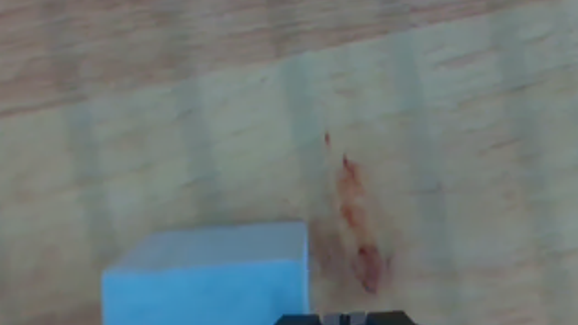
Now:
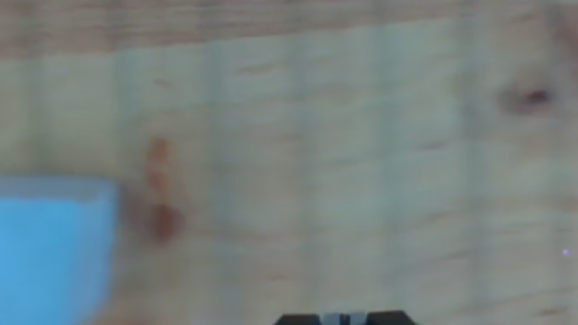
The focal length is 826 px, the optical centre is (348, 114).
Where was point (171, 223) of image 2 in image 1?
[378, 267]
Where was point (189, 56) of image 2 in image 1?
[375, 53]
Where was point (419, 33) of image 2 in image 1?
out of view
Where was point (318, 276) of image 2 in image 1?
[565, 314]
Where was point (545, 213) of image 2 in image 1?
out of view
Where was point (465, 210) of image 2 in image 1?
out of view
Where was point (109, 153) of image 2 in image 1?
[288, 187]
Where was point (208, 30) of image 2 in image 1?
[394, 18]
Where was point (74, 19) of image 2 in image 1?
[229, 24]
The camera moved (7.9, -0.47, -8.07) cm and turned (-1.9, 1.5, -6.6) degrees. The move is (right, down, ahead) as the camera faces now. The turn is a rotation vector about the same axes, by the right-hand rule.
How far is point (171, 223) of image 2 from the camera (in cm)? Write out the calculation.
Match in image 1: (378, 267)
Lens distortion: small
Corrected for the turn = (378, 267) rotated by (1.9, -1.5, 6.6) degrees = (340, 240)
Parallax in x = 340 - 171 = 169 px
Pixels from centre = 340 - 348 = -8 px
Depth = (focal length * move right - pixels from centre * move ahead) / parallax = (826 * 7.9 - (-8) * (-8.07)) / 169 = (6525.4 - 64.56) / 169 = 6460.84 / 169 = 38.2 cm
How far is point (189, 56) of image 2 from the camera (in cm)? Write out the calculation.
Match in image 1: (375, 53)
Lens distortion: small
Corrected for the turn = (375, 53) rotated by (1.9, -1.5, 6.6) degrees = (362, 28)
Parallax in x = 362 - 189 = 173 px
Pixels from centre = 362 - 348 = 14 px
Depth = (focal length * move right - pixels from centre * move ahead) / parallax = (826 * 7.9 - 14 * (-8.07)) / 173 = (6525.4 - (-112.98)) / 173 = 6638.38 / 173 = 38.4 cm
